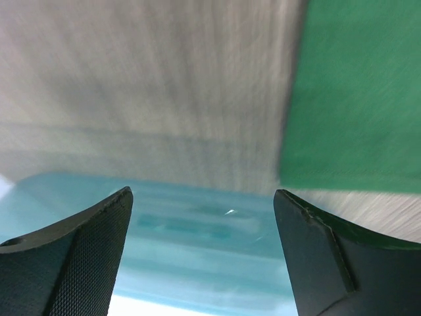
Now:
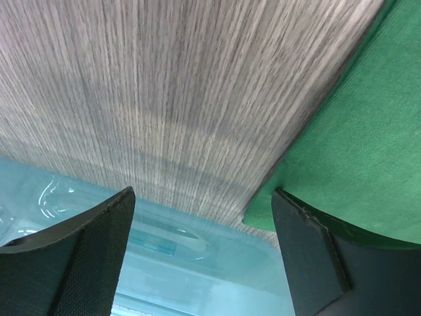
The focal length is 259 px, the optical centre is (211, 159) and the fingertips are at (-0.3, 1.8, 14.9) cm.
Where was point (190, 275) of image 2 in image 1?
[254, 261]
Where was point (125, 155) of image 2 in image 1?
[152, 142]
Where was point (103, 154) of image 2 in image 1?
[134, 147]
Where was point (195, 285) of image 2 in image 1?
[263, 271]
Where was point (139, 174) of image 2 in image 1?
[170, 159]
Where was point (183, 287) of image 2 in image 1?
[251, 274]
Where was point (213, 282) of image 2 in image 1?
[276, 264]
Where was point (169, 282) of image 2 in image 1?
[235, 270]
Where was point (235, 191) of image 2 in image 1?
[262, 154]
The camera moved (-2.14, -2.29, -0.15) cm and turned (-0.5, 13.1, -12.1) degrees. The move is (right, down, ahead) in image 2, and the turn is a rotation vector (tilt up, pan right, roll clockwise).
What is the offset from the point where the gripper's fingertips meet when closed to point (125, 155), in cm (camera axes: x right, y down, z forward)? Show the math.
Match in image 1: (152, 142)
Lens distortion: small
With the camera's turn undone = (152, 142) rotated by (0.5, -13.1, 12.1) degrees = (91, 119)
Disparity in y = 119 - 155 = -36 px
Pixels from centre = 119 - 159 = -40 px
Depth = (focal length · move down - pixels from centre · move ahead) / disparity = (259 · (-2.29) - (-40) · (-0.15)) / (-36) = (-593.11 - 6) / (-36) = -599.11 / (-36) = 16.6 cm
Right of the camera = (x - centre x) · depth / focal length = (125 - 211) · 16.6 / 259 = -5.5 cm
Down from the camera = (y - centre y) · depth / focal length = (155 - 159) · 16.6 / 259 = -0.3 cm
From the fingertips = (right, down, depth) - fingertips = (-5.5, -0.3, 16.6) - (-0.3, 1.8, 14.9) = (-5.2, -2.1, 1.7) cm
Would closing now pinch that exact spot? no
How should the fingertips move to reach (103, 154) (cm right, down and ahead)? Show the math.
Match in image 1: (134, 147)
Lens distortion: small
With the camera's turn undone = (134, 147) rotated by (0.5, -13.1, 12.1) degrees = (69, 119)
Disparity in y = 119 - 154 = -35 px
Pixels from centre = 119 - 159 = -40 px
Depth = (focal length · move down - pixels from centre · move ahead) / disparity = (259 · (-2.29) - (-40) · (-0.15)) / (-35) = (-593.11 - 6) / (-35) = -599.11 / (-35) = 17.1 cm
Right of the camera = (x - centre x) · depth / focal length = (103 - 211) · 17.1 / 259 = -7.1 cm
Down from the camera = (y - centre y) · depth / focal length = (154 - 159) · 17.1 / 259 = -0.3 cm
From the fingertips = (right, down, depth) - fingertips = (-7.1, -0.3, 17.1) - (-0.3, 1.8, 14.9) = (-6.8, -2.1, 2.2) cm
Would closing now pinch that exact spot? no
